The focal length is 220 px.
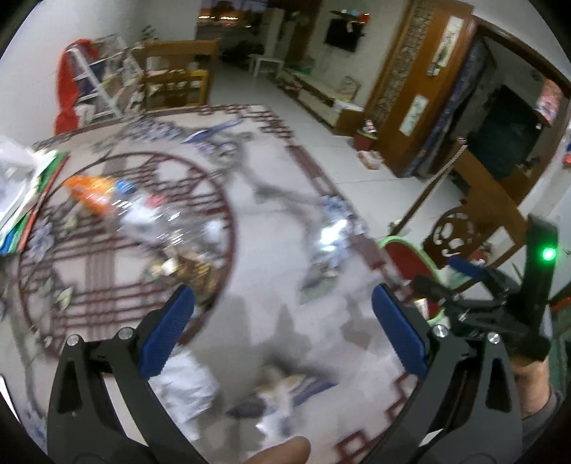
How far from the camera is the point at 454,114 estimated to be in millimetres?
1789

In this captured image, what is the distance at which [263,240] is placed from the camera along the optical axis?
0.33 m

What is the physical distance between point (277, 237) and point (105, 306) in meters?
0.28

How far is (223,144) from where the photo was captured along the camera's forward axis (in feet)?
1.54

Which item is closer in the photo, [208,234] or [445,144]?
[208,234]

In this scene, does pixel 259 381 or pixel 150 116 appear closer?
pixel 259 381

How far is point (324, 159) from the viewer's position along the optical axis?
2.03 meters

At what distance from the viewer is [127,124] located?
1.500ft

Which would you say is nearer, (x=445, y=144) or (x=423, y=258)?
(x=423, y=258)

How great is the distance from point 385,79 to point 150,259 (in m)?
2.72

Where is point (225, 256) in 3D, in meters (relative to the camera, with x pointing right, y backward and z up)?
(-0.082, -0.294, -0.046)

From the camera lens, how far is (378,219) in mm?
1664

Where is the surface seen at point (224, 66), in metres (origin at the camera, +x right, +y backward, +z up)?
(-1.377, -3.999, 3.649)

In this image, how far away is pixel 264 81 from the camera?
354.2cm

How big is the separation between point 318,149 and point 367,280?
201.7 centimetres

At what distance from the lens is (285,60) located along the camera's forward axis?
354.6 cm

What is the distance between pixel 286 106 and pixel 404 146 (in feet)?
5.59

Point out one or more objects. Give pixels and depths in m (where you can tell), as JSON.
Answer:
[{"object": "patterned table", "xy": [271, 228], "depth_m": 0.346}, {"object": "clear plastic bottle", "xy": [168, 221]}, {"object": "orange wrapper", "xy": [93, 193]}]
